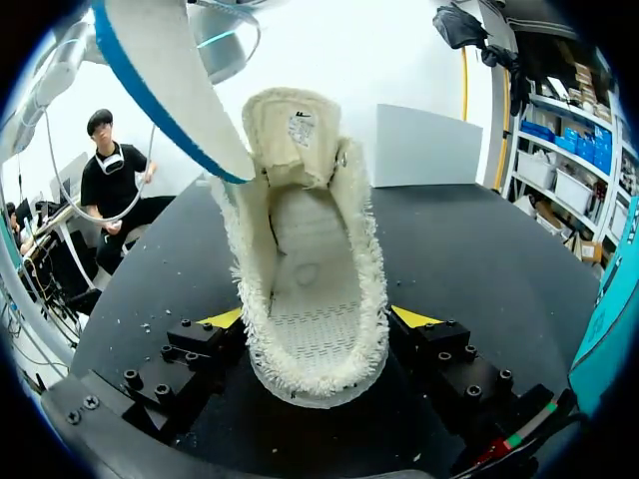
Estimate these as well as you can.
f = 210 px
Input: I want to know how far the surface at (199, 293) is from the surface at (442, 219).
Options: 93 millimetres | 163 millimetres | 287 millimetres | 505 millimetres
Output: 287 millimetres
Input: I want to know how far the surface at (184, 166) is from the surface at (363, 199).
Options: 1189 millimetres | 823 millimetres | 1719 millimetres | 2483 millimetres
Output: 1719 millimetres
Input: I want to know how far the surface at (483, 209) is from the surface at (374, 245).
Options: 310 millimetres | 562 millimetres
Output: 310 millimetres
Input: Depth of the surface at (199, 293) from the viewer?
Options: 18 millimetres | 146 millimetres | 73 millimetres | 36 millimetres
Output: 146 millimetres
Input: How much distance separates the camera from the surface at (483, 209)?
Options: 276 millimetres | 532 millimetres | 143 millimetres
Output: 276 millimetres
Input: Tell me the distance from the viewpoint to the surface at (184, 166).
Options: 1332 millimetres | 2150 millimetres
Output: 1332 millimetres
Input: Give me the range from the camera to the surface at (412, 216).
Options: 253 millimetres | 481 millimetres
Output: 253 millimetres
